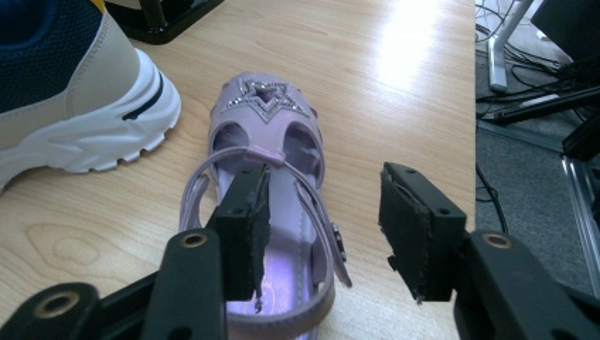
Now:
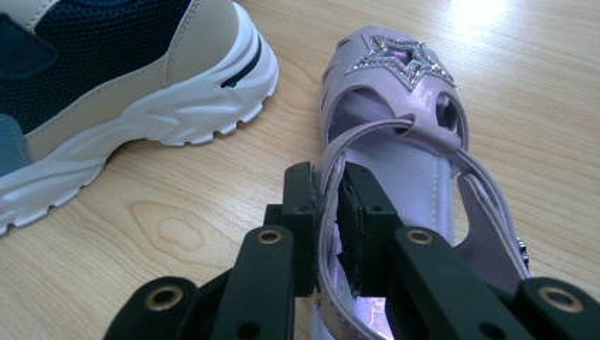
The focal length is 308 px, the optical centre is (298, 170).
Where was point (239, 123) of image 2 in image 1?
[143, 152]
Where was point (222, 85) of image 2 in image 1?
[124, 118]
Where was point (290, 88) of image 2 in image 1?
[193, 122]
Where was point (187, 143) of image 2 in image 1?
[91, 170]
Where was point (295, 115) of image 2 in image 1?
[195, 144]
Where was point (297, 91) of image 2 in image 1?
[200, 124]
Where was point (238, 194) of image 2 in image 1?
[137, 213]
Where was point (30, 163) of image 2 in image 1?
out of view
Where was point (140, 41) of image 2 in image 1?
[39, 79]
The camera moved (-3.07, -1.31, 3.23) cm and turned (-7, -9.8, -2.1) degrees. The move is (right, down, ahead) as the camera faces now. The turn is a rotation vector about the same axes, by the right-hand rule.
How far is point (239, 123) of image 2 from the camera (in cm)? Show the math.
Same point in image 1: (143, 152)
Lens distortion: small
Corrected for the turn = (143, 152) rotated by (7, 9.8, 2.1) degrees = (204, 112)
Parallax in x = 204 - 239 = -35 px
Pixels from centre = 204 - 298 = -94 px
Depth = (focal length * move right - pixels from centre * move ahead) / parallax = (308 * (-3.07) - (-94) * 3.23) / (-35) = (-945.56 - (-303.62)) / (-35) = -641.94 / (-35) = 18.3 cm
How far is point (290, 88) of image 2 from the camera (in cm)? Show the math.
Same point in image 1: (193, 122)
Lens distortion: small
Corrected for the turn = (193, 122) rotated by (7, 9.8, 2.1) degrees = (250, 82)
Parallax in x = 250 - 290 = -40 px
Pixels from centre = 250 - 298 = -48 px
Depth = (focal length * move right - pixels from centre * move ahead) / parallax = (308 * (-3.07) - (-48) * 3.23) / (-40) = (-945.56 - (-155.04)) / (-40) = -790.52 / (-40) = 19.8 cm
